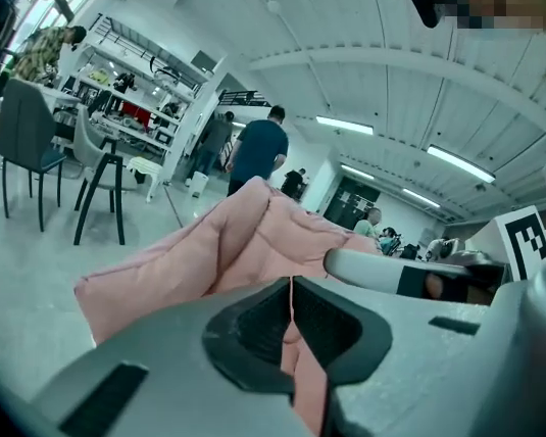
### Along the viewing direction, how far away is the pink seat at (236, 237)? Use metres. Round it.
0.6m

### what is distance of the spot at pixel (293, 110) to the camera
Use metres. Round it.
3.6m

### What's the 3D distance the spot at pixel (347, 134) to the pink seat at (236, 237)? Use metres. Round it.
4.0m

### Measure the straight-line distance from the spot at pixel (293, 110) to the spot at pixel (211, 232). Use metres. Round it.
4.4m

### Find the depth of the spot at pixel (193, 110). Use metres. Round it.
2.2m

### Is it the spot at pixel (260, 83) or the spot at pixel (256, 198) that's closer to the camera?
The spot at pixel (256, 198)

### Is the spot at pixel (347, 134) more remote from the camera than the spot at pixel (305, 125)?
No

### Q: distance between the spot at pixel (193, 110) and the spot at pixel (256, 198)? Use metres. Round it.
2.7m

